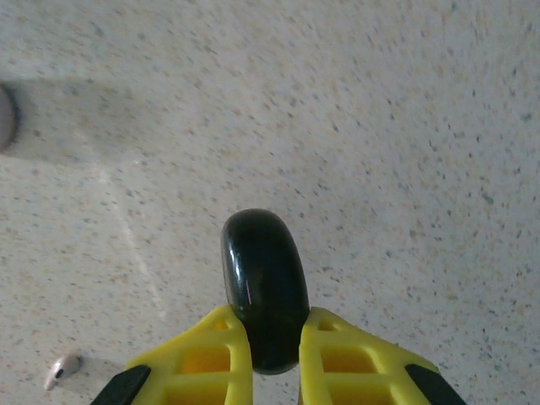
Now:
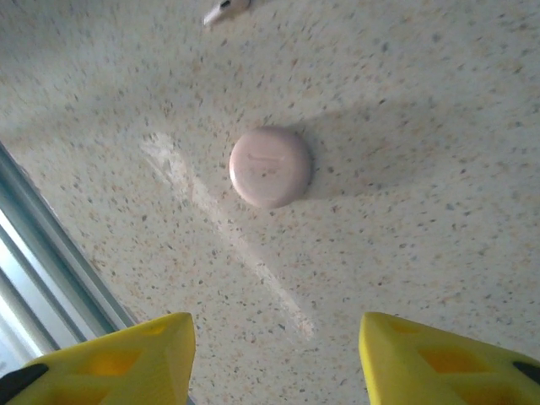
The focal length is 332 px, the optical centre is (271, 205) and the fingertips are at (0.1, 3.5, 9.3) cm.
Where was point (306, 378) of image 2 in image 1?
out of view
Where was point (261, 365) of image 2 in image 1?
out of view
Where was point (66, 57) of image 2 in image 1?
out of view
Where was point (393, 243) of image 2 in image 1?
[80, 216]
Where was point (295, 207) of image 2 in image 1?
[0, 161]
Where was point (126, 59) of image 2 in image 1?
out of view
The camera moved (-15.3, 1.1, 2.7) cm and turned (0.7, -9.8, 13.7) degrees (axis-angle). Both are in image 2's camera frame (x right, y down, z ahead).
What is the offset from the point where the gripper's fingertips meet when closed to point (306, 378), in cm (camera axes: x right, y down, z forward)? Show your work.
Match in image 1: out of view, so can't triangulate
Depth ≈ 22.6 cm
Right of the camera = (x - centre x) × depth / focal length = (306 - 271) × 22.6 / 332 = 2.4 cm
Down from the camera = (y - centre y) × depth / focal length = (378 - 205) × 22.6 / 332 = 11.8 cm
From the fingertips = (right, down, depth) - fingertips = (2.4, 11.8, 22.6) - (0.1, 3.5, 9.3) = (2.3, 8.3, 13.3) cm
If I closed now, would that point be between the fingertips? no
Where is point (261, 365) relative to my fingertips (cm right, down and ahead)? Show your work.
Match in image 1: out of view, so can't triangulate
Depth ≈ 23.3 cm
Right of the camera = (x - centre x) × depth / focal length = (261 - 271) × 23.3 / 332 = -0.7 cm
Down from the camera = (y - centre y) × depth / focal length = (365 - 205) × 23.3 / 332 = 11.2 cm
From the fingertips = (right, down, depth) - fingertips = (-0.7, 11.2, 23.3) - (0.1, 3.5, 9.3) = (-0.8, 7.7, 14.0) cm
If I closed now, would that point be between the fingertips? no
